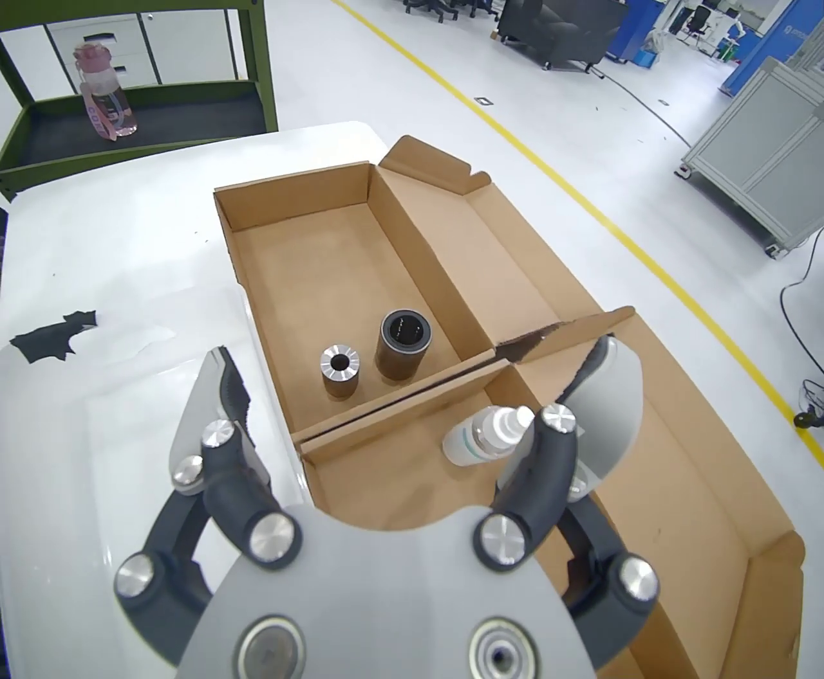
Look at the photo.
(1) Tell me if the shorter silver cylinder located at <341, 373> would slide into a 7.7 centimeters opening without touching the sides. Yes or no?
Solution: Yes
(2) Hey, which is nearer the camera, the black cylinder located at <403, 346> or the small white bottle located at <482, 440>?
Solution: small white bottle
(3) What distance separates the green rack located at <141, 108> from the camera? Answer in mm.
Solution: 839
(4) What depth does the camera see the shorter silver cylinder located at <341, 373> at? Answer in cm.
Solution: 29.1
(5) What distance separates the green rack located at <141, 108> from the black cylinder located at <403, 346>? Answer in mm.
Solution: 1132
